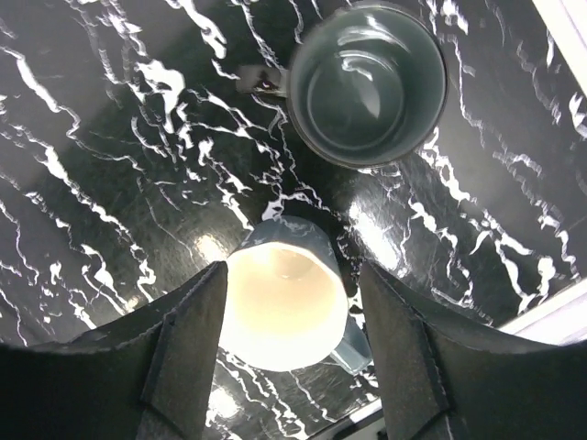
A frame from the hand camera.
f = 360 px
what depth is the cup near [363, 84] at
28.2 cm
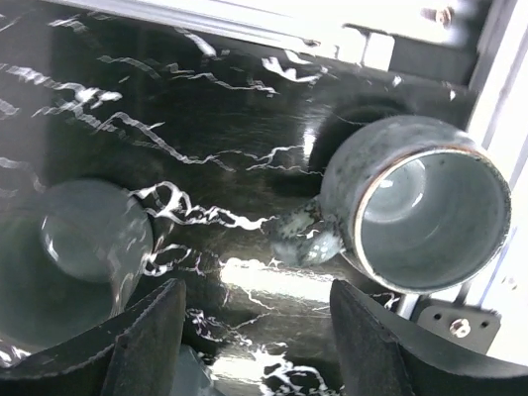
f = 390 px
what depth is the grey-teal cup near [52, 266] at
28.4 cm
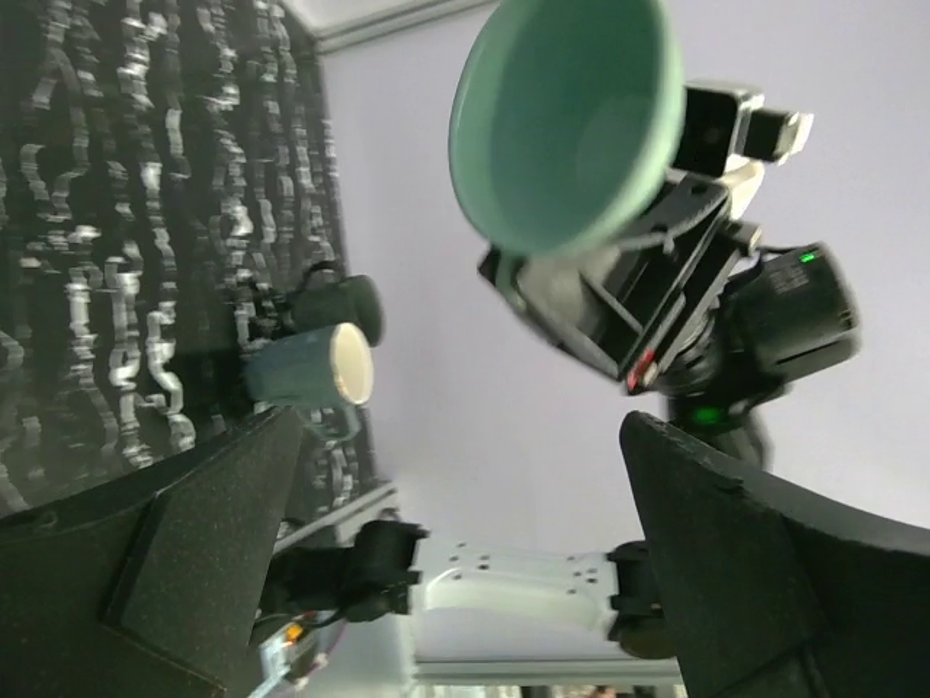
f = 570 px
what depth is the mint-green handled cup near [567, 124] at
21.0 cm
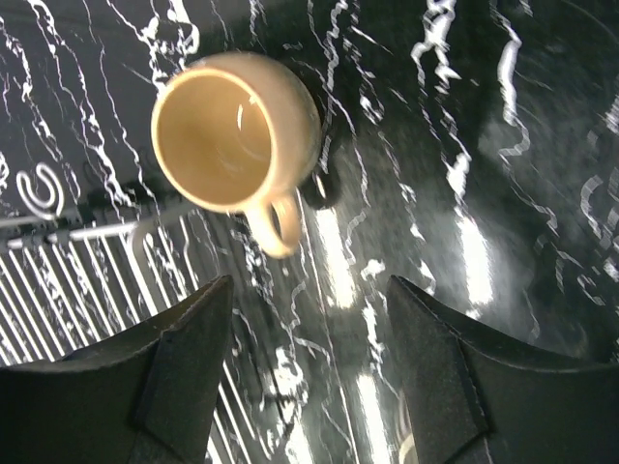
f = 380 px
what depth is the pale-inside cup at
27.6 cm
